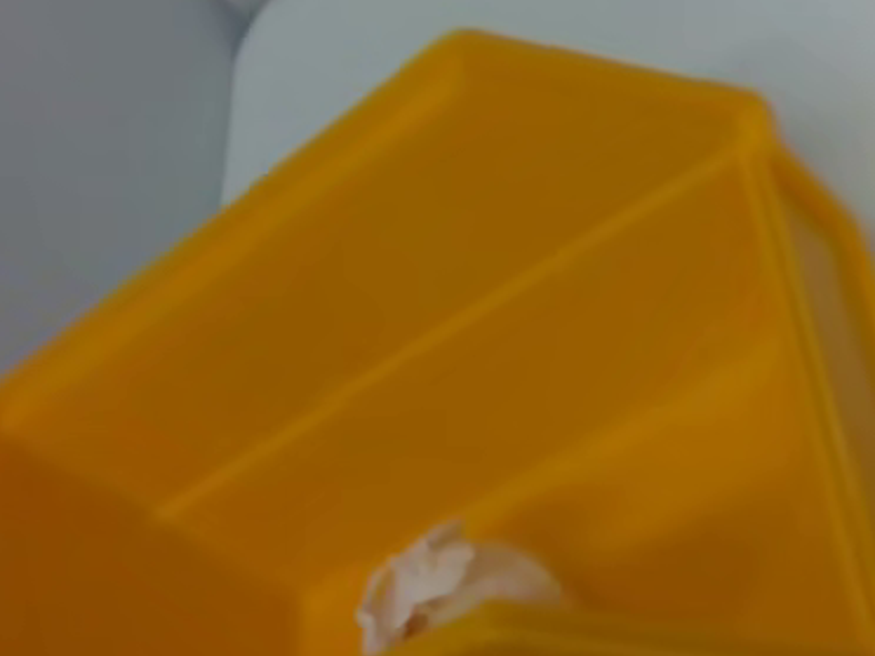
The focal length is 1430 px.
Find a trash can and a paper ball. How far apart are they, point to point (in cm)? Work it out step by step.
Trash can: at (424, 262), depth ≈ 34.1 cm
Paper ball: at (448, 588), depth ≈ 31.1 cm
Difference across the image ≈ 7.0 cm
Depth difference = 34.1 - 31.1 = 3.0 cm
Distance = √(difference across the image² + depth difference²) = √(7.0² + 3.0²) = 7.6 cm
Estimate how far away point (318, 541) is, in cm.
41.6
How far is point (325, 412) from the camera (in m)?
0.380
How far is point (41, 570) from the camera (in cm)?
37.1
